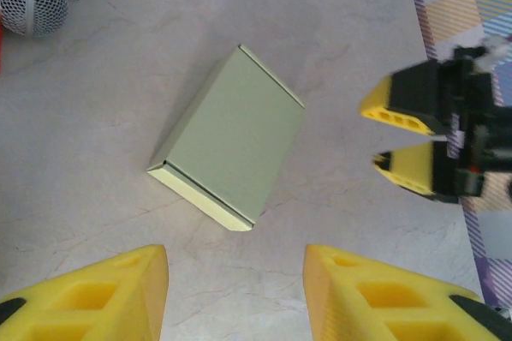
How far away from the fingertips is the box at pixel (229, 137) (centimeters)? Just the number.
21.5
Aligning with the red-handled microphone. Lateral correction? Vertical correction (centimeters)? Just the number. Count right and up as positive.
[-14.1, 5.6]
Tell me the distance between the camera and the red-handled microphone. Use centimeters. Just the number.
22.9
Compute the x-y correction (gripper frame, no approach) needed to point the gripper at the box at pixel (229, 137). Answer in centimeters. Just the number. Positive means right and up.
[-0.3, -6.2]
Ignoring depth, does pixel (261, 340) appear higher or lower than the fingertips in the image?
lower
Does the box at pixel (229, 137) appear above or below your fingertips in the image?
above
